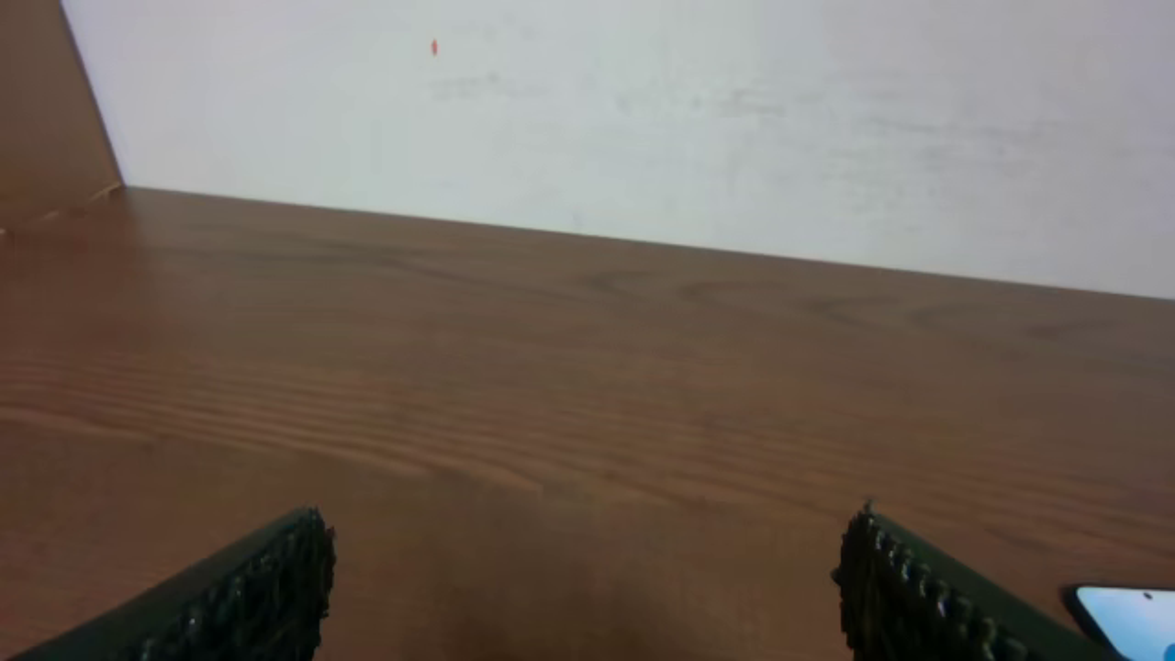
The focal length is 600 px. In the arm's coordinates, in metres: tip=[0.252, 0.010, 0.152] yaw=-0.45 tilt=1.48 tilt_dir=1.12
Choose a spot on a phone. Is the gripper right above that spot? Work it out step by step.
Phone: pixel (1124, 616)
Spot straight below the gripper: below the image
Gap right in the image ≈ 0.258 m
Gap up in the image ≈ 0.101 m
Image right, in the arm's axes = (cos(yaw), sin(yaw)) = (cos(-0.45), sin(-0.45)) = (0.900, -0.435)
Image up, in the arm's axes = (-sin(yaw), cos(yaw)) = (0.435, 0.900)
Move = gap right × image right + gap up × image up = 0.258 × (0.900, -0.435) + 0.101 × (0.435, 0.900) = (0.276, -0.021) m
Goal = tip + move = (0.252, 0.010) + (0.276, -0.021) = (0.528, -0.011) m
Length of the move = √(0.276² + (-0.021)²) = 0.277 m
Lined up (within 0.02 m)? 0.277 ≥ 0.02, so no
